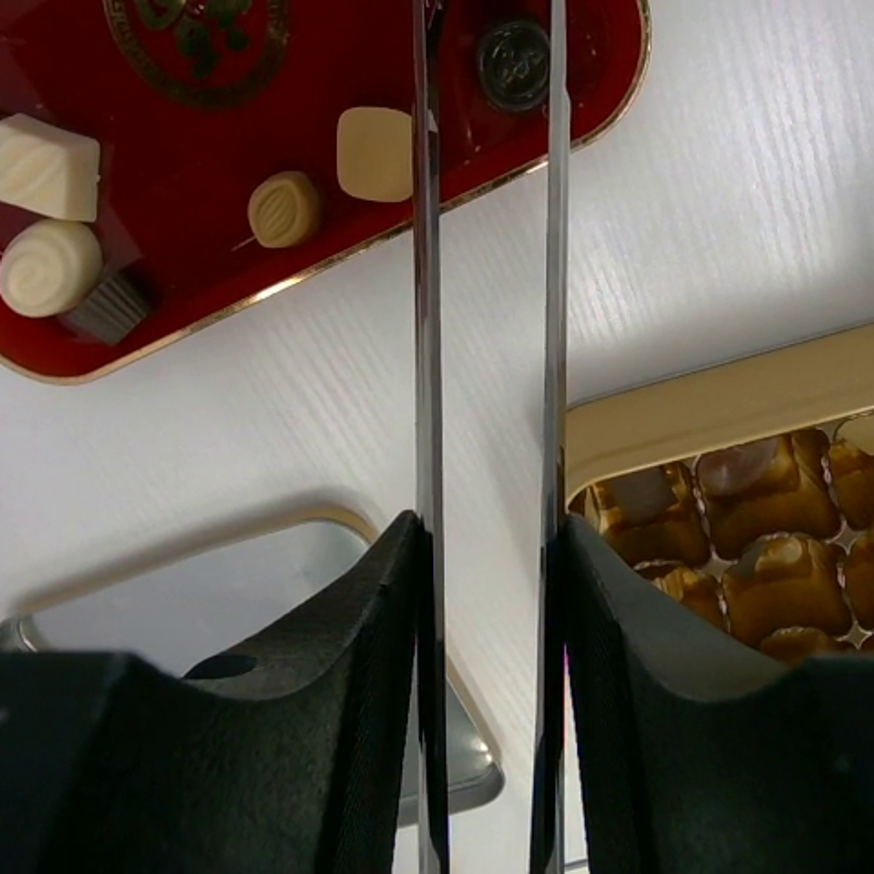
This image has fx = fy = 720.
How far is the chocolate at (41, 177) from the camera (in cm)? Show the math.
Actual span: about 2.7 cm
Opposite edges: (31, 212), (57, 128)
Span in pixels = sqrt((57 - 31)^2 + (212 - 128)^2) = 88 px
Depth = focal length * actual span / span in pixels = 720 * 2.7 / 88 = 22.1 cm
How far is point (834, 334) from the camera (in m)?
0.258
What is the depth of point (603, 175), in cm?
23.4
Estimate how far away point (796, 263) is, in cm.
24.7
